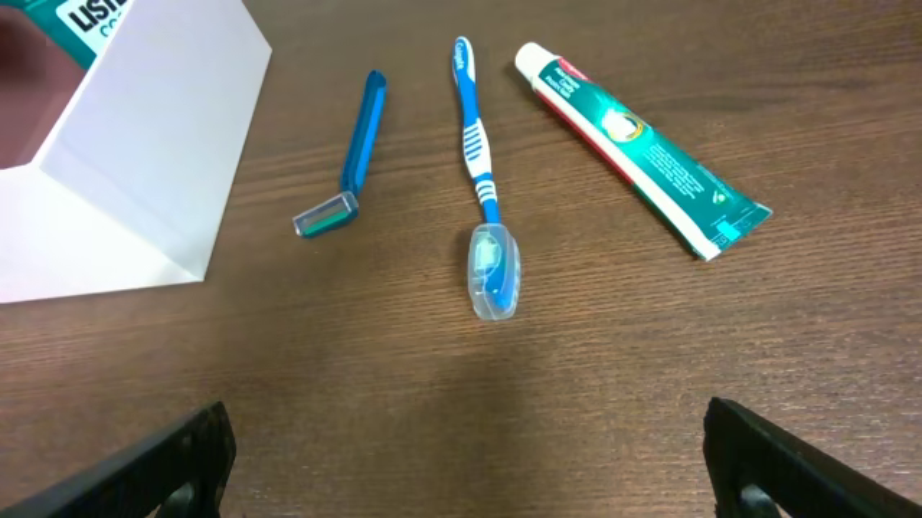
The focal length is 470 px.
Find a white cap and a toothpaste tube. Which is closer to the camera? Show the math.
White cap: pixel (533, 58), depth ≈ 24.3 cm
Toothpaste tube: pixel (712, 215), depth ≈ 19.1 cm
Comparison: 19.1 < 24.3
Closer to the camera: toothpaste tube
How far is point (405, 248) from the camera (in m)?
0.227
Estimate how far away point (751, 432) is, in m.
0.080
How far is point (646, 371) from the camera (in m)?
0.175
